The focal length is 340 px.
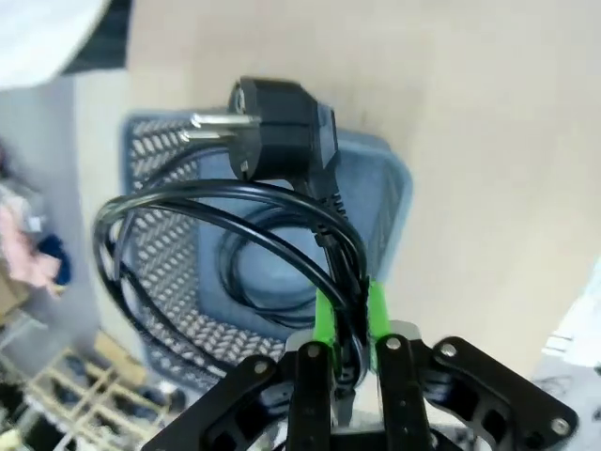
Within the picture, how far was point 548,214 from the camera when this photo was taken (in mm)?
295

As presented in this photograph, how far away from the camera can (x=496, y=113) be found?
0.27 m

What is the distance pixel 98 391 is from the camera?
2.28 m

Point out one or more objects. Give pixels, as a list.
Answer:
- gripped cable (283, 132)

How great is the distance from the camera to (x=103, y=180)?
1.62 meters

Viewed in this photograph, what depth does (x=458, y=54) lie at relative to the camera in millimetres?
261

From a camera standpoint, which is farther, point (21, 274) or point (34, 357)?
point (34, 357)

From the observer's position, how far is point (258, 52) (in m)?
0.31

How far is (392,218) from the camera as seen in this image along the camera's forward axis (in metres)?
0.23

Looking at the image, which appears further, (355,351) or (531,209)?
(531,209)

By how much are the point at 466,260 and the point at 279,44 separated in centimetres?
29.6

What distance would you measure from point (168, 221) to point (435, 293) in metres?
0.30

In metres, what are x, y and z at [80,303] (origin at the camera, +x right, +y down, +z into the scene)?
(-1.700, 0.553, 2.195)

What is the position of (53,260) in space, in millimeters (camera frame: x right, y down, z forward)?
(-1745, 209, 1940)

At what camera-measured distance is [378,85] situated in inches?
11.57

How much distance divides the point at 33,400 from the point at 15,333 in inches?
61.36

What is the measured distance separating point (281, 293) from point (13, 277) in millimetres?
2576

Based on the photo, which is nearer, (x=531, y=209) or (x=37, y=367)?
(x=531, y=209)
